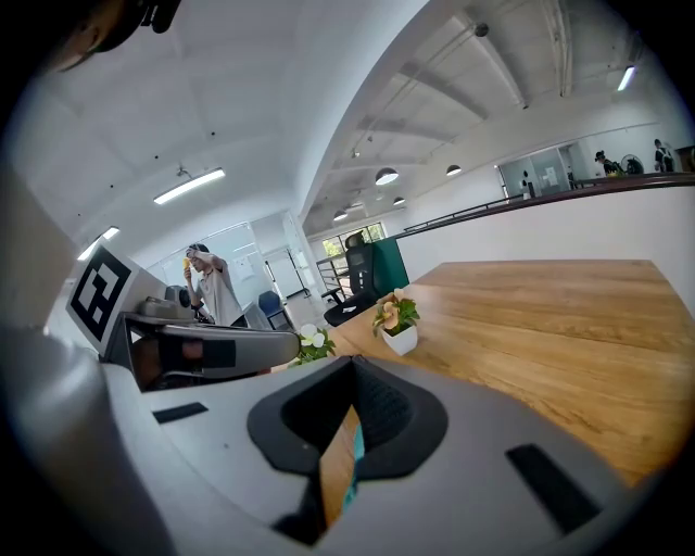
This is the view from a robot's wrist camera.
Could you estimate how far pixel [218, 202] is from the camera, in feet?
Roughly 8.9 ft from the viewpoint.
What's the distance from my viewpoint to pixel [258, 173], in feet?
About 9.5 ft from the camera.
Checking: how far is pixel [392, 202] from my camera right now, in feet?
I'd say 20.8 ft.
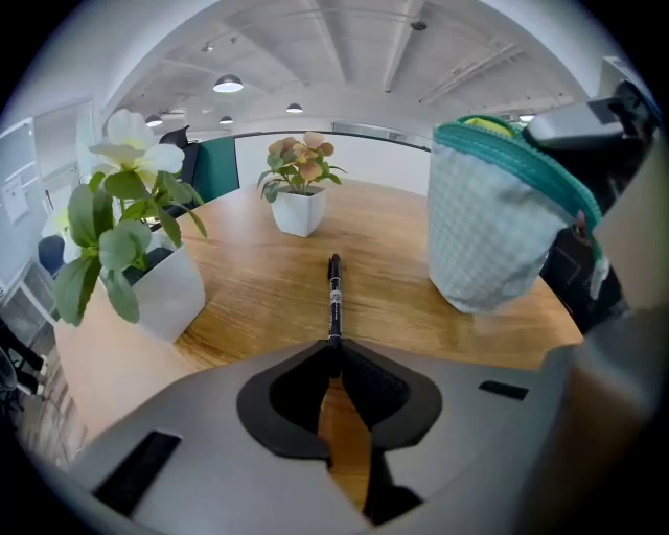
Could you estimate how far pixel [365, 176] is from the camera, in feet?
Roughly 2.4 ft from the viewpoint.
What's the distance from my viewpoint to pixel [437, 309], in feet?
About 0.5 ft from the camera.
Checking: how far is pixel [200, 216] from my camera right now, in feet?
I'd say 0.9 ft.
